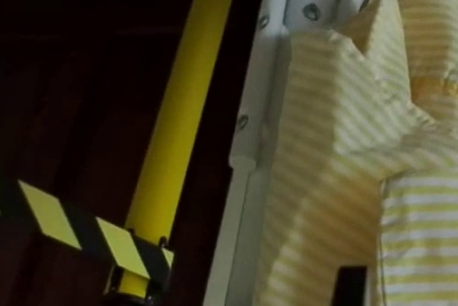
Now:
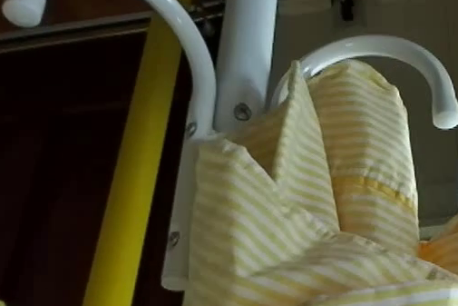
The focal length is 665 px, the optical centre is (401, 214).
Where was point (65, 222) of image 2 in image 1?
[112, 139]
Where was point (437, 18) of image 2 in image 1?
out of view
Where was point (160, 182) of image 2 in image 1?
[206, 108]
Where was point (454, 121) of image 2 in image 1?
out of view
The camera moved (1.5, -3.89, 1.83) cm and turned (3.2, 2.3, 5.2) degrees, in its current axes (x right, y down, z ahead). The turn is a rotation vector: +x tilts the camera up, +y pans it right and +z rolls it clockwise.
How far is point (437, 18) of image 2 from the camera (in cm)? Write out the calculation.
Same point in image 1: out of view, so can't triangulate
Depth by eye ≈ 157.8 cm
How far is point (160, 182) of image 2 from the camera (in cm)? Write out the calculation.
Same point in image 1: (206, 108)
Lens distortion: small
Corrected for the turn = (206, 108) rotated by (-3.2, -2.3, -5.2) degrees = (171, 164)
Disparity in y = 164 - 182 = -18 px
Pixels from centre = 164 - 214 = -50 px
Depth = (focal length · move down - pixels from centre · move ahead) / disparity = (665 · (-3.89) - (-50) · 1.83) / (-18) = (-2586.85 - (-91.5)) / (-18) = -2495.35 / (-18) = 138.6 cm
